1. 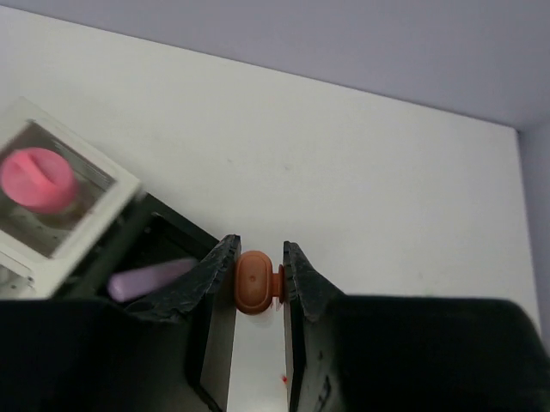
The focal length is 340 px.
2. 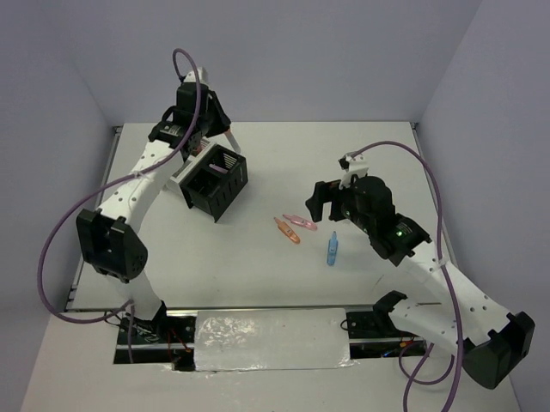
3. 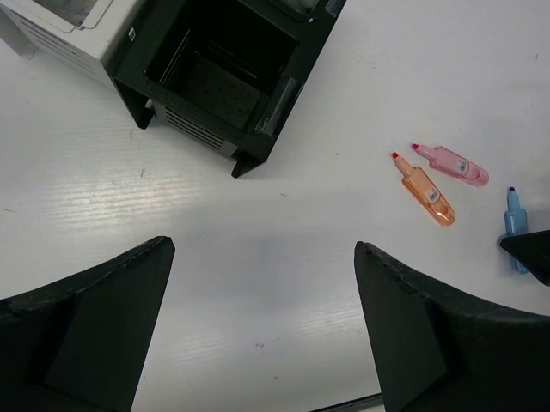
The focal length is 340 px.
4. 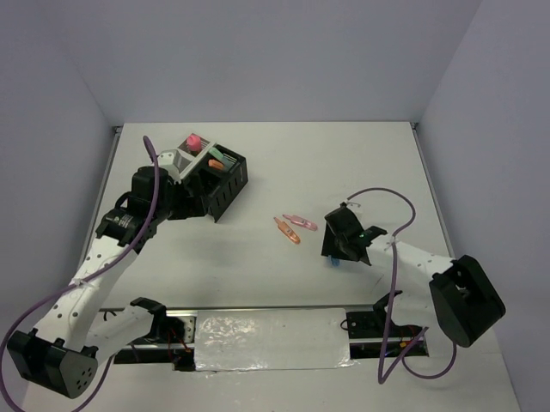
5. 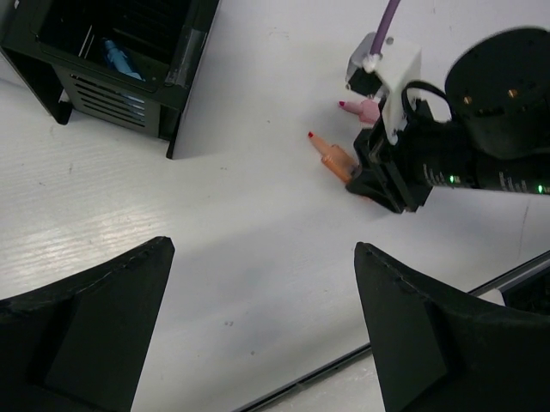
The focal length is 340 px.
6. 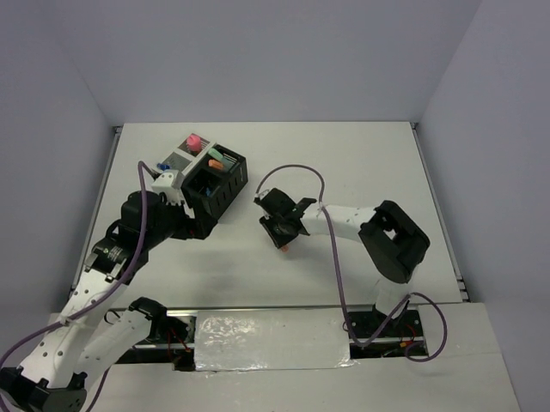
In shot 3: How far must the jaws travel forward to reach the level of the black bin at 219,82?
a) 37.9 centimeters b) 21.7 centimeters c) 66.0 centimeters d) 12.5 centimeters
b
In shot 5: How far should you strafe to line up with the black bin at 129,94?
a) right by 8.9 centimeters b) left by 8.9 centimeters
b
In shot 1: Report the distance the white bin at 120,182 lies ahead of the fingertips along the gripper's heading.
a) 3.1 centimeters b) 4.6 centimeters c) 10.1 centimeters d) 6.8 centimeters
c
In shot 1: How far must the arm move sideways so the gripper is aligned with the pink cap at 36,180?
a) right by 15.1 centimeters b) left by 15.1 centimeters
b
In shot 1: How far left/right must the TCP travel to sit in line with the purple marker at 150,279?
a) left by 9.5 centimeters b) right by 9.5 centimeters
a
